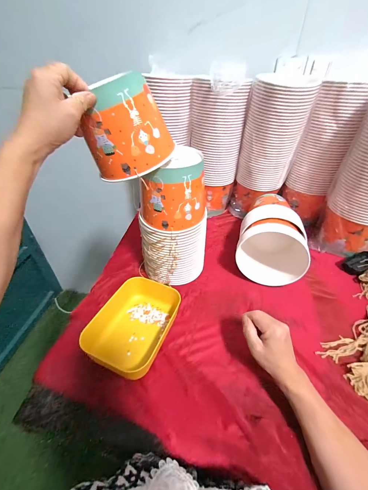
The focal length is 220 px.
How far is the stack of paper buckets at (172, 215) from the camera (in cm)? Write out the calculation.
Edges: (176, 145), (176, 285)
Physical span ~ 34.0 cm
Apparent span = 285 - 145 = 140 px
Distance = focal length * physical span / apparent span = 220 * 34.0 / 140 = 53.4 cm
